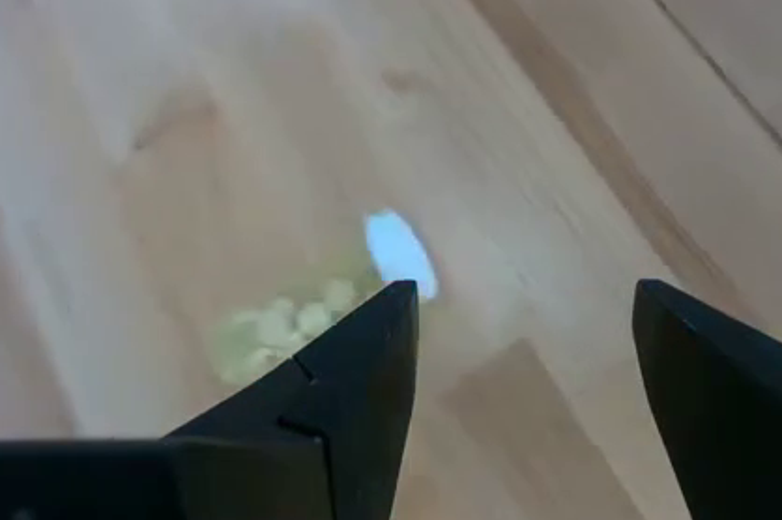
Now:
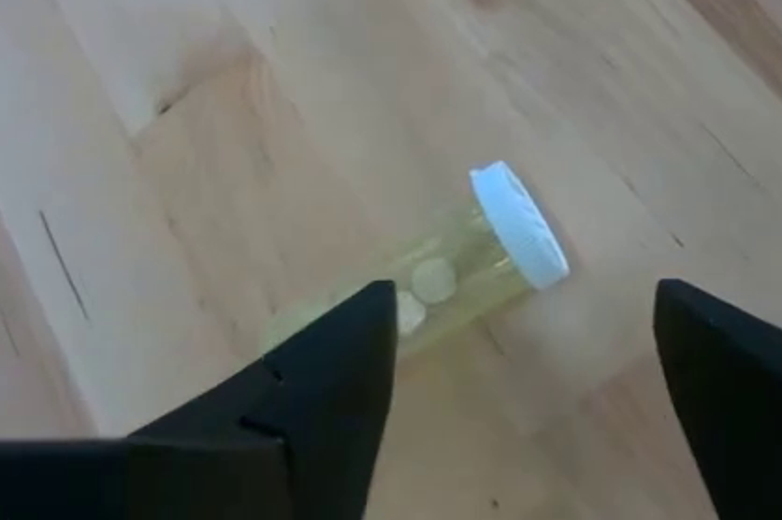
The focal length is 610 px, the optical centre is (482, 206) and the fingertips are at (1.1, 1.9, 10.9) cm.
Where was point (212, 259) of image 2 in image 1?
[172, 270]
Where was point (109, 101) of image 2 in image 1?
[97, 136]
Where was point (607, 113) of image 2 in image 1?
[478, 177]
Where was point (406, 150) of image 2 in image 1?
[327, 194]
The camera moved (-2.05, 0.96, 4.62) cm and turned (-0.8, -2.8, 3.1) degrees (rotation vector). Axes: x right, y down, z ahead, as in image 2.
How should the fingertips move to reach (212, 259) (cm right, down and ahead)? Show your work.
Same point in image 1: (172, 270)
Lens distortion: small, but there's too little parallax to triangulate reliably
Depth by eye ≈ 15.3 cm
Right of the camera = (x − centre x) × depth / focal length = (212 − 482) × 15.3 / 610 = -6.8 cm
Down from the camera = (y − centre y) × depth / focal length = (259 − 206) × 15.3 / 610 = 1.3 cm
Offset = (right, down, depth) − fingertips = (-6.8, 1.3, 15.3) − (1.1, 1.9, 10.9) = (-7.9, -0.6, 4.4) cm
Between the fingers? no
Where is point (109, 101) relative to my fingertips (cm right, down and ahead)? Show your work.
Same point in image 1: (97, 136)
Lens distortion: small
Without the rotation = (97, 136) rotated by (0.8, 2.8, -3.1) degrees = (134, 149)
Parallax in y = 149 − 101 = 48 px
Pixels from centre = 149 − 206 = -57 px
Depth = (focal length × move down − pixels from centre × move ahead) / parallax = (610 × 0.96 − (-57) × 4.62) / 48 = (585.6 − (-263.34)) / 48 = 848.94 / 48 = 17.7 cm
Right of the camera ≈ -11.0 cm
Down from the camera ≈ -3.1 cm
Offset = (right, down, depth) − fingertips = (-11.0, -3.1, 17.7) − (1.1, 1.9, 10.9) = (-12.1, -5.0, 6.8) cm
Between the fingers? no
